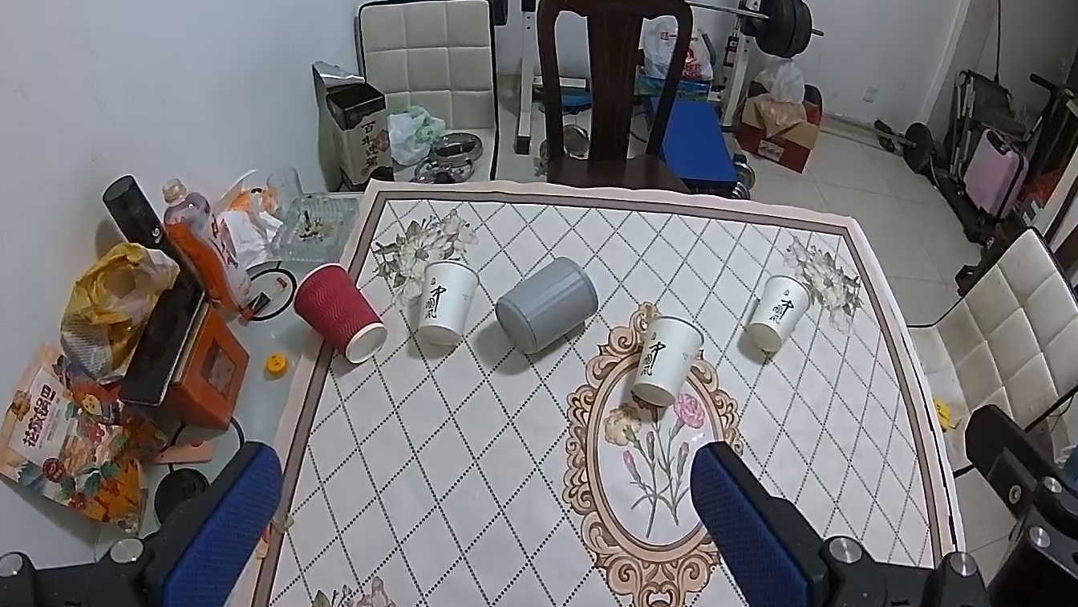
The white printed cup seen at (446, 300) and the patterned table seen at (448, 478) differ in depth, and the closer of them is the patterned table.
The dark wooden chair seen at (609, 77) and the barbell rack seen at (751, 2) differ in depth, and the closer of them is the dark wooden chair.
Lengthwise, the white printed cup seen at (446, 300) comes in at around 11 centimeters.
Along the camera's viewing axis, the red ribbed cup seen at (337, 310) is 58 centimeters out.
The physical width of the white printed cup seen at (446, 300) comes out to 6 centimeters.
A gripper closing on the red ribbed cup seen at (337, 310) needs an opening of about 7 centimeters.
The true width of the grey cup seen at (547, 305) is 12 centimeters.
